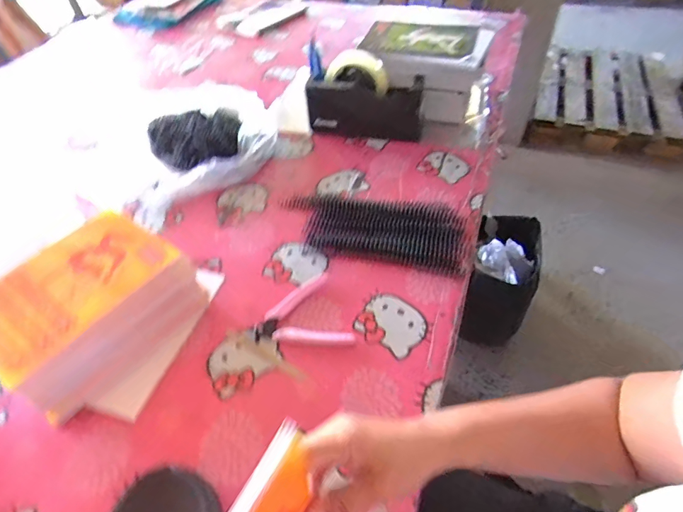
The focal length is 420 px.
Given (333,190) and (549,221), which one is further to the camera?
(549,221)

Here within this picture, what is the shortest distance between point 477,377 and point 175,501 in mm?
1143

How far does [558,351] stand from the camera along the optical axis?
1513mm

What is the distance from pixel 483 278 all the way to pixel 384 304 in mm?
716

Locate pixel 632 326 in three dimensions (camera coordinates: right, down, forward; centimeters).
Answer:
(97.9, 23.7, 140.0)

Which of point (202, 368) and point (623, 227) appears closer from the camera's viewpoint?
point (202, 368)

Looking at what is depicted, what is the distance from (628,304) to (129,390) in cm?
153.7

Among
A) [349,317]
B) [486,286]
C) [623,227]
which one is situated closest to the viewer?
[349,317]

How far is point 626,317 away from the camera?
4.618 ft

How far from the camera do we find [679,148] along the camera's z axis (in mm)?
1997

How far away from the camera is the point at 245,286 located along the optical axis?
0.537 meters

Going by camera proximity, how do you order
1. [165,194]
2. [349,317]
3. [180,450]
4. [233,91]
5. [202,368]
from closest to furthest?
[180,450]
[202,368]
[349,317]
[165,194]
[233,91]

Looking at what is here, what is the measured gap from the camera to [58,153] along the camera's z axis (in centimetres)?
84.0

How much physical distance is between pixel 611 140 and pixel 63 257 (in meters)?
2.348

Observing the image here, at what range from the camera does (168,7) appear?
3.769ft

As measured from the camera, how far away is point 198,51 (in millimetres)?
1074

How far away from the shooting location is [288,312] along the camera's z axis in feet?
1.648

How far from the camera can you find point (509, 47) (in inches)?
37.21

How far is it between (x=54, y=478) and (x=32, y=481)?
2.1 cm

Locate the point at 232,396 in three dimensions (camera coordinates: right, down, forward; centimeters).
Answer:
(-11.6, 14.9, 44.2)

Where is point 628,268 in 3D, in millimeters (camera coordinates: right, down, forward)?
(1069, 46, 1548)

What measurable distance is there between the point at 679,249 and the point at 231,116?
1.551 metres
